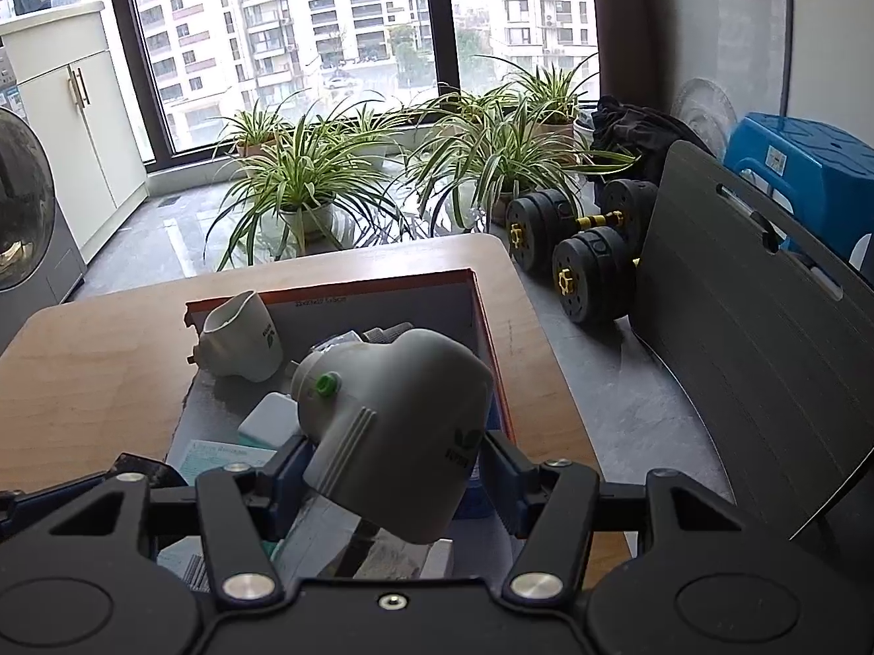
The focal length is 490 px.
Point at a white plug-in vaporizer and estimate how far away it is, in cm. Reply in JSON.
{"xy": [397, 425], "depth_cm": 11.4}
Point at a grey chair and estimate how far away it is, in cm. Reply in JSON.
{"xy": [773, 352], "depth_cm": 49.7}
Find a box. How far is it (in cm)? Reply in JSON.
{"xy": [390, 286], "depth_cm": 35.6}
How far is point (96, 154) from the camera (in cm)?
145.1
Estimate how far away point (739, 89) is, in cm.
94.9
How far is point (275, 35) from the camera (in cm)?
158.6
